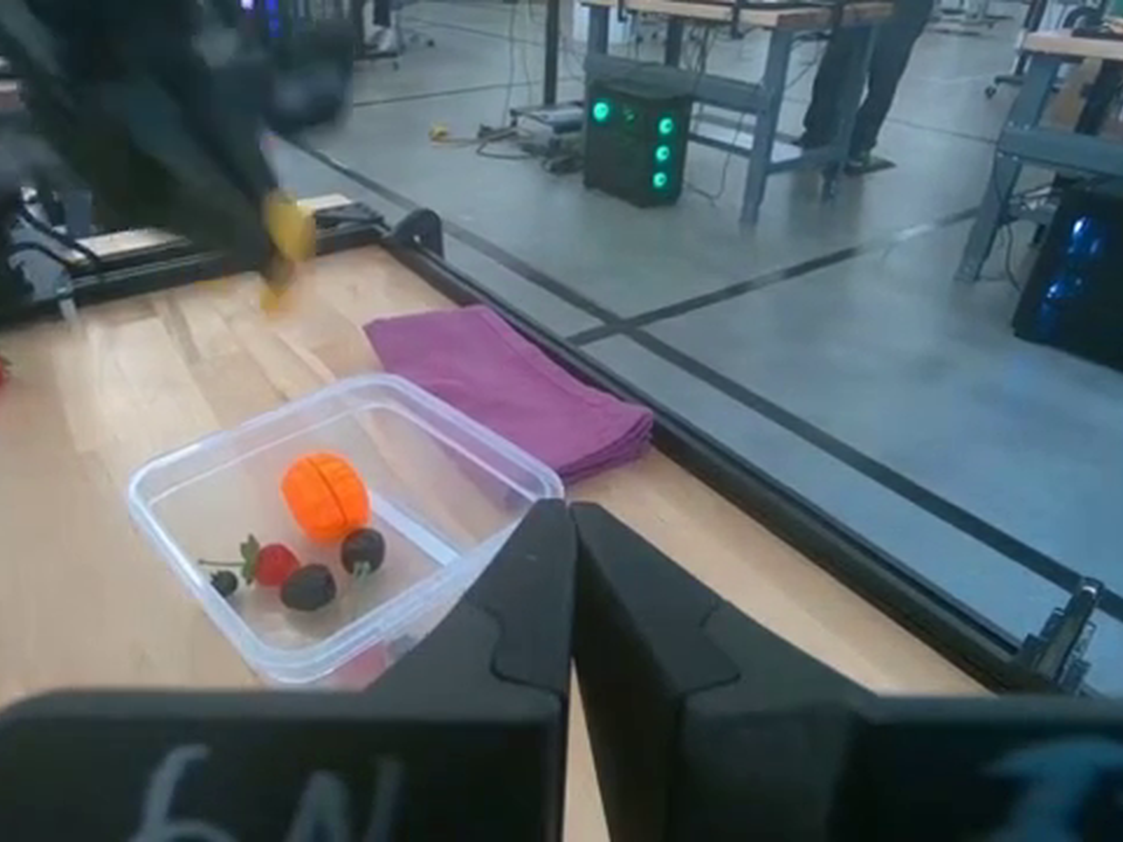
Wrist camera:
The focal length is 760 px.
Input: What displacement of the orange ball seen at (324, 494), in camera-frame left/right, up/down and forward/back, would make it coincide with the tupperware seen at (340, 562)? Give it in cm. Count right and down and forward as positive.
Output: [0.7, 3.8, 0.7]
Input: Is the width of the orange ball shorter than 7 cm? Answer yes or no.
Output: Yes
